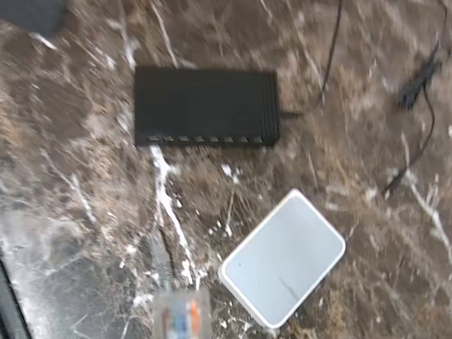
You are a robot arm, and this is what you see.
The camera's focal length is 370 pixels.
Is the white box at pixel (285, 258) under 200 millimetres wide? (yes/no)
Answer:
yes
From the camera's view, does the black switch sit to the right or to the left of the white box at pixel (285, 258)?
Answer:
left
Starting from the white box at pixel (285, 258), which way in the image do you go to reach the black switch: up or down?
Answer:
up
